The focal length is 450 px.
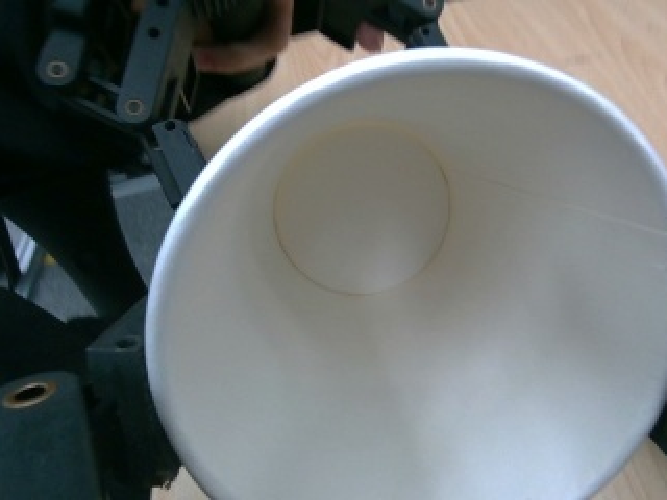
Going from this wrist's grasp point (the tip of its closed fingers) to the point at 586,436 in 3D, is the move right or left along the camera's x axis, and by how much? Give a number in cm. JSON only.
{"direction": "right", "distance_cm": 2.2}

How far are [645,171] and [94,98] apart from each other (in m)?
0.140

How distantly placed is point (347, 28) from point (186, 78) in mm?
58

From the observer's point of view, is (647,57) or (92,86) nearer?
(92,86)

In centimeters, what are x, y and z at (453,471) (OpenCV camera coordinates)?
(2.0, 3.8, 7.5)

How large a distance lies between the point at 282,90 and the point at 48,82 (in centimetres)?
28.6

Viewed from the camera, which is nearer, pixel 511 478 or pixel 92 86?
pixel 511 478

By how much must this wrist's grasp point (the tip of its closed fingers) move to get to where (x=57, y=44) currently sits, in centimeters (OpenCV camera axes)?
(-9.5, -6.3, 2.1)

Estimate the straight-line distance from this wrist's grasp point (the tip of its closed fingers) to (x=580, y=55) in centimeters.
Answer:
33.3

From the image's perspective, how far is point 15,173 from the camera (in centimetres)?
36.4

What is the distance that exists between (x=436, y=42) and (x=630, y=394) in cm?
12.1

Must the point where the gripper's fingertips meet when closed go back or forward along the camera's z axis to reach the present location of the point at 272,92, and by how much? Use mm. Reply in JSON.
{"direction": "forward", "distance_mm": 289}

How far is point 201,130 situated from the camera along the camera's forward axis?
383 mm

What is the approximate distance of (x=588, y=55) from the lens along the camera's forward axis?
340 millimetres

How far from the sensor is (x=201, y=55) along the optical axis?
0.189 meters

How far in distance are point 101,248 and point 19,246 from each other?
97.8 cm

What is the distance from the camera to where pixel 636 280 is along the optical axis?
65 millimetres

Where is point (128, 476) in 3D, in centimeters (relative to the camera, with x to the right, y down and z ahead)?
(-2.7, 3.0, 6.3)

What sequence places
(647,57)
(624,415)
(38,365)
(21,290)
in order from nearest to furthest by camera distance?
(624,415) < (38,365) < (647,57) < (21,290)

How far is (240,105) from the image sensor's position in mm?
396

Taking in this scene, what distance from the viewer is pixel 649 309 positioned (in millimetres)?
64

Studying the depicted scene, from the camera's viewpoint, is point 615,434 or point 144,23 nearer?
point 615,434

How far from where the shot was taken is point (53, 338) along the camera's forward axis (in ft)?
0.923

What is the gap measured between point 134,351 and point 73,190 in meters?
0.405

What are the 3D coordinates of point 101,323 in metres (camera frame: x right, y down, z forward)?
(-0.175, 0.056, 0.359)

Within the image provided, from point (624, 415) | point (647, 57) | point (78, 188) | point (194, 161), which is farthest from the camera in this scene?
point (78, 188)

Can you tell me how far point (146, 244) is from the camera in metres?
1.243
